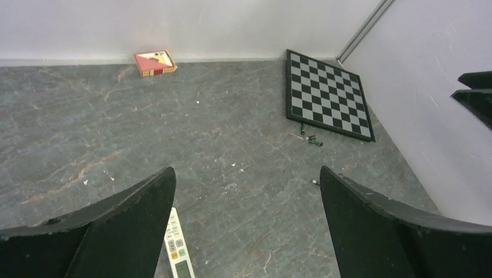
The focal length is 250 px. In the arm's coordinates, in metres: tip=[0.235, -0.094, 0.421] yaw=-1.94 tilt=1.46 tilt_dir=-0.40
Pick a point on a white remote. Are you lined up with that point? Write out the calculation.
White remote: pixel (180, 260)
Where the gripper would land if lowered vertically: (183, 259)
Offset right in the image ≈ -0.006 m
Offset up in the image ≈ -0.001 m
Image right, in the arm's axes = (cos(yaw), sin(yaw)) = (cos(-1.94), sin(-1.94)) = (-0.361, -0.933)
Image up, in the arm's axes = (-sin(yaw), cos(yaw)) = (0.933, -0.361)
Move = offset right × image right + offset up × image up = -0.006 × (-0.361, -0.933) + (-0.001) × (0.933, -0.361) = (0.001, 0.006) m
Goal = tip + move = (0.235, -0.094) + (0.001, 0.006) = (0.236, -0.088) m
Distance to move = √(0.001² + 0.006²) = 0.006 m
Lined up (within 0.02 m)? 0.006 < 0.02, so yes
